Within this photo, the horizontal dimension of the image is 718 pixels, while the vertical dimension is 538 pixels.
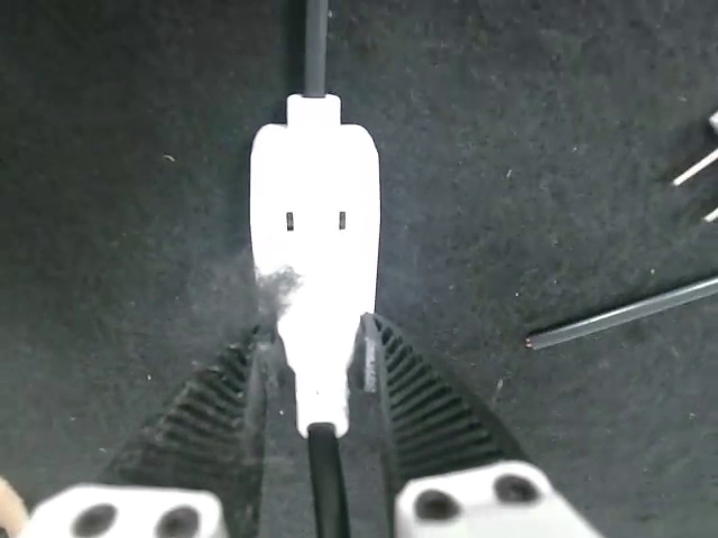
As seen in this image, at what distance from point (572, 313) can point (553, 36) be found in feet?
0.251

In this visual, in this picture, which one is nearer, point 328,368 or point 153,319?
point 328,368

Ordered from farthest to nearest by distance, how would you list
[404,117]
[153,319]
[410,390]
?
[153,319] > [404,117] > [410,390]

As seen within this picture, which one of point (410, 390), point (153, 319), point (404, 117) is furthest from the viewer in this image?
point (153, 319)

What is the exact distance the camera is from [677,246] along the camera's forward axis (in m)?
0.140

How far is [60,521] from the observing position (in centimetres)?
6.9

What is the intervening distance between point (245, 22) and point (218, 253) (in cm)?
5.8

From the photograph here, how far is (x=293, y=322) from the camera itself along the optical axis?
0.387ft

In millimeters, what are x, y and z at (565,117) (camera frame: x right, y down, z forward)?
(51, -35, 123)

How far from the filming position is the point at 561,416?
16.8 cm

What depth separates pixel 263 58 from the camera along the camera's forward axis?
0.115 meters

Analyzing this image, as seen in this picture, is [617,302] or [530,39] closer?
[530,39]

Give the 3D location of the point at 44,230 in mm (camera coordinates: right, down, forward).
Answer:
(-80, -8, 133)

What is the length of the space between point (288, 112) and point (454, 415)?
0.244 feet

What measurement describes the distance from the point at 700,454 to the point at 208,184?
187 millimetres

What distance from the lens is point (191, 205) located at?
131mm

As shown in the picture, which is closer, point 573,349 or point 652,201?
point 652,201

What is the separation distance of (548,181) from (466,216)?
0.87 inches

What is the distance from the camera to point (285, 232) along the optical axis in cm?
11.8

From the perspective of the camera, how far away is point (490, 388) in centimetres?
16.2

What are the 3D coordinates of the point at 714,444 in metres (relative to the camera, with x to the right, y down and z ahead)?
(0.126, 0.063, 0.176)

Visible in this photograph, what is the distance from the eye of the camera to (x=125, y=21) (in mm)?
110

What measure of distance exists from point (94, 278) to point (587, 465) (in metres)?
0.171
